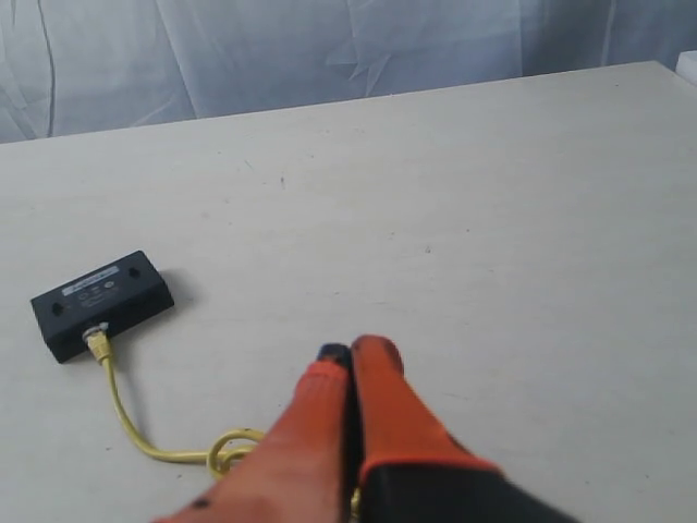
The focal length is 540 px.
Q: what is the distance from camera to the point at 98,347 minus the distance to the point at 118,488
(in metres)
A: 0.064 m.
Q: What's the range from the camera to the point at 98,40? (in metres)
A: 0.731 m.
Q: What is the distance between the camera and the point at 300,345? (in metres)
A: 0.346 m.
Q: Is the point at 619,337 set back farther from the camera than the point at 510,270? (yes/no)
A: No.
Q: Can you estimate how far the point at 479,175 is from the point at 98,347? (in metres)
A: 0.335 m.
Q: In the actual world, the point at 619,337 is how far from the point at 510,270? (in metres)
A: 0.082 m.
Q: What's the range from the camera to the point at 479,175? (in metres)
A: 0.483 m.
